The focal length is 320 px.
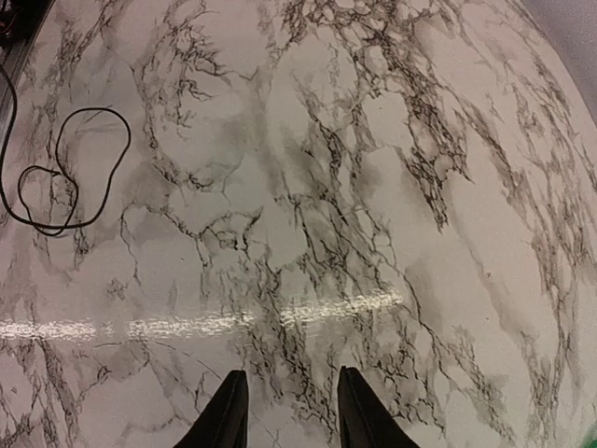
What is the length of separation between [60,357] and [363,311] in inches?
8.64

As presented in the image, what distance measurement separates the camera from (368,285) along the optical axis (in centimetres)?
20.9

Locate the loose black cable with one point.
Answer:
(65, 173)

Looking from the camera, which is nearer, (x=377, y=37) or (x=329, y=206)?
(x=329, y=206)

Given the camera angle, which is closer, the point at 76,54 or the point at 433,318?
the point at 433,318

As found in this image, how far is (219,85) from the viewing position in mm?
244

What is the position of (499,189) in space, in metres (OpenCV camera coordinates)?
(0.181, -0.028, 0.238)

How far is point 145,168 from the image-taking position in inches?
8.66

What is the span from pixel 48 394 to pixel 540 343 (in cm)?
39.6

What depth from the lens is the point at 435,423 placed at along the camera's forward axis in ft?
0.60

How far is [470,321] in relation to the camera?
8.11 inches

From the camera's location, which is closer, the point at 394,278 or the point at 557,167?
the point at 394,278

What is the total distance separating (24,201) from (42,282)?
0.07 metres

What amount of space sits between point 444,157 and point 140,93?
26.0 cm

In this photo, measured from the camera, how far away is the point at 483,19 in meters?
0.31

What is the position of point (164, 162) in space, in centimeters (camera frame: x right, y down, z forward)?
(-9.3, -4.3, 22.2)

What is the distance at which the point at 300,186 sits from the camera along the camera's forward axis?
22.4 cm

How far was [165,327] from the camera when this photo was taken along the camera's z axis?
0.627ft
